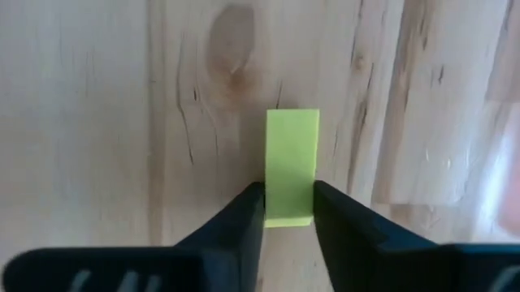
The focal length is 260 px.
- Determine the physical width of the small yellow eraser block at (293, 124).
Options: 0.02 m | 0.03 m
- 0.02 m
- distance from camera to the small yellow eraser block at (293, 124)?
Options: 0.02 m | 0.09 m | 0.01 m | 0.04 m
- 0.09 m
